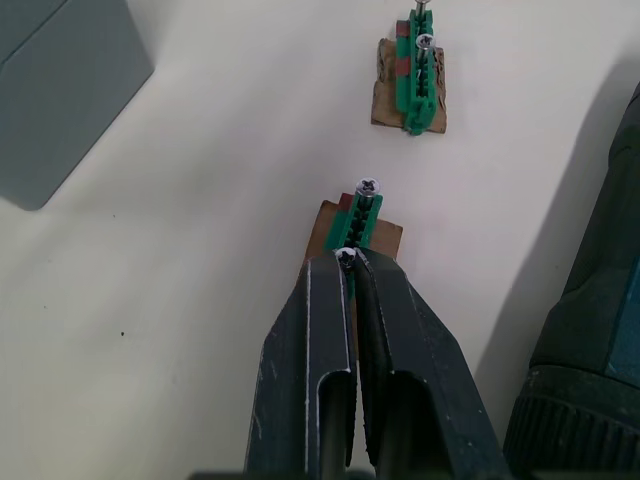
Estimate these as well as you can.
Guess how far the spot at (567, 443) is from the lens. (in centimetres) Around 8.6 cm.
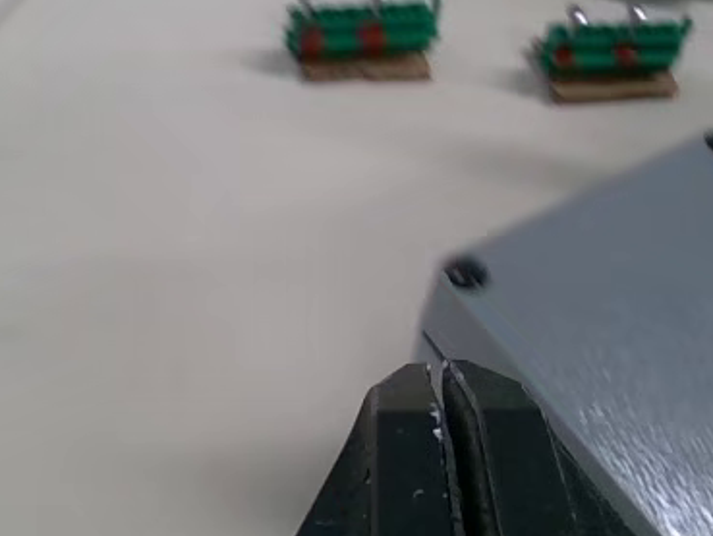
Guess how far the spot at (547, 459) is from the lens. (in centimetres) Around 6.9 cm.
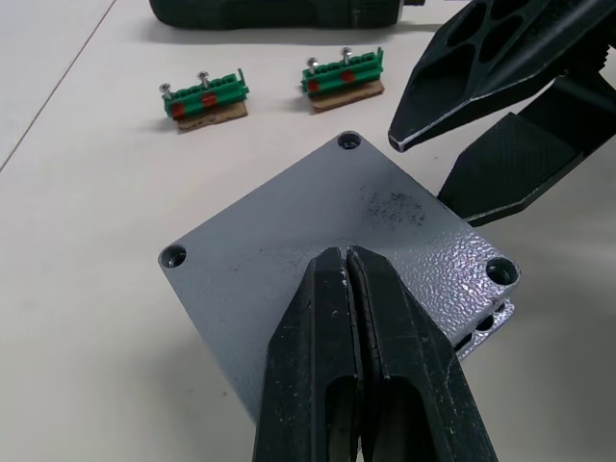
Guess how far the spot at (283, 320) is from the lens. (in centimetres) Around 7.0 cm.
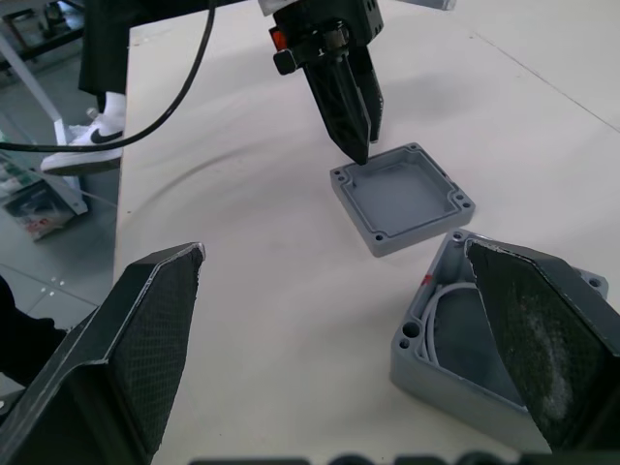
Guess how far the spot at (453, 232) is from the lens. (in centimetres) Around 17.6 cm.
